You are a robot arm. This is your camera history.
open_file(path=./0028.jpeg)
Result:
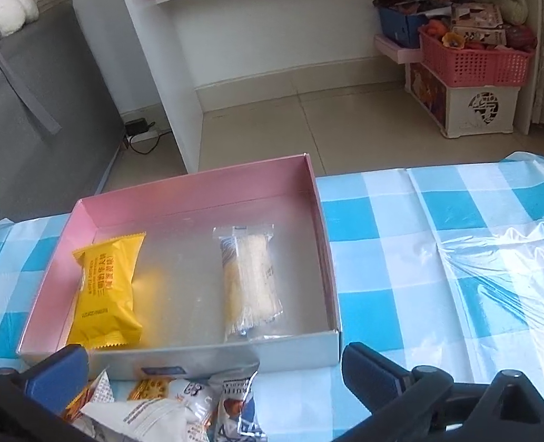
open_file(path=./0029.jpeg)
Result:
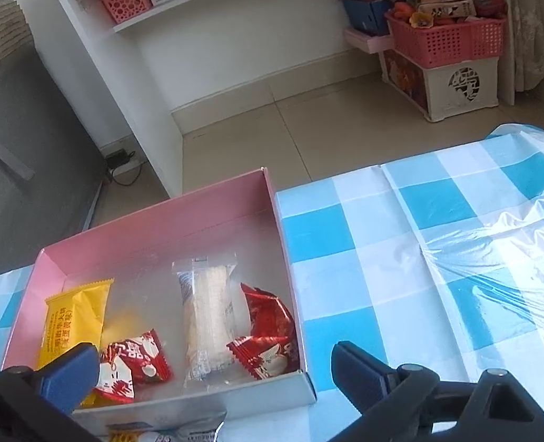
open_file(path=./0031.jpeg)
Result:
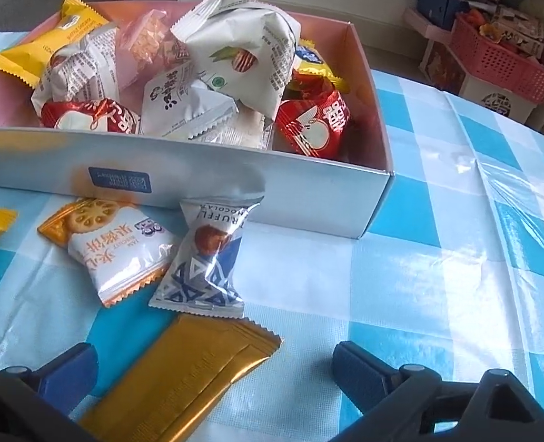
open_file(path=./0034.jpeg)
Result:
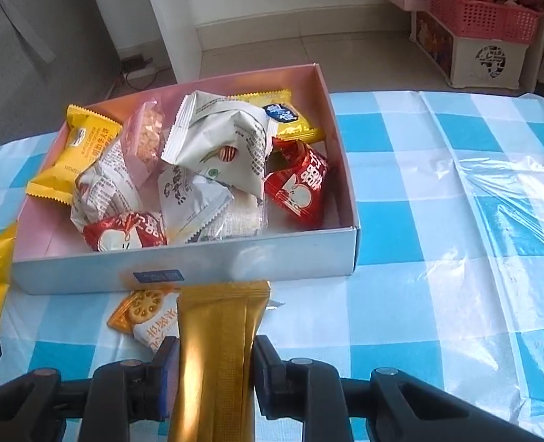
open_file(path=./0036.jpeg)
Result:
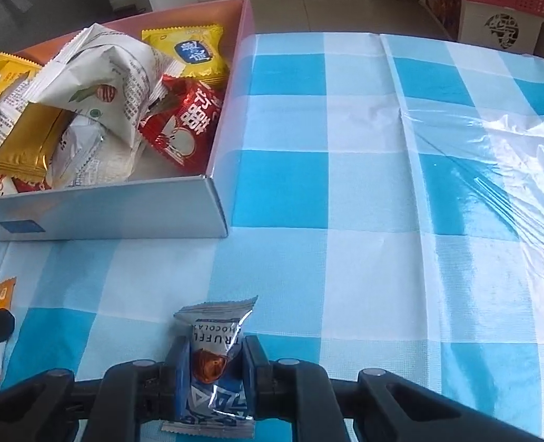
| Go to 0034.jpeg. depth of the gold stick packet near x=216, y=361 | 12cm |
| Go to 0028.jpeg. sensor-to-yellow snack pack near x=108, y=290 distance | 29cm |
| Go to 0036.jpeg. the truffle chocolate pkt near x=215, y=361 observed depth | 13cm |
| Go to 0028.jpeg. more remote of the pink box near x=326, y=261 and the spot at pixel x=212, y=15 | the spot at pixel x=212, y=15 |
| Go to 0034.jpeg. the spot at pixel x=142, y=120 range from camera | 32cm |
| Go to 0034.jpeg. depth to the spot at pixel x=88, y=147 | 31cm |
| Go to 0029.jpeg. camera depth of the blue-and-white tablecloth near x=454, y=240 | 28cm |
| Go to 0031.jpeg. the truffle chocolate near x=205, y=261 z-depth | 15cm |
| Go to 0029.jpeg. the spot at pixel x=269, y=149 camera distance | 106cm |
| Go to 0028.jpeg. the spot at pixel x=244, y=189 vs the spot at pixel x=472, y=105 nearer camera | the spot at pixel x=244, y=189 |
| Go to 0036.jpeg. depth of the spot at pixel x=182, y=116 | 20cm |
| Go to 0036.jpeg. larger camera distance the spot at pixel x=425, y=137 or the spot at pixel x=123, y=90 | the spot at pixel x=425, y=137 |
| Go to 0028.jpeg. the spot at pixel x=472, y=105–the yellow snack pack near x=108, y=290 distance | 100cm |
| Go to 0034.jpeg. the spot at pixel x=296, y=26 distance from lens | 117cm |
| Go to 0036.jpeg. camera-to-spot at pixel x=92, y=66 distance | 18cm |
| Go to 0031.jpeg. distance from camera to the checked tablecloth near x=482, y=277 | 20cm |
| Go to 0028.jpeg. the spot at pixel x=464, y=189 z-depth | 38cm |
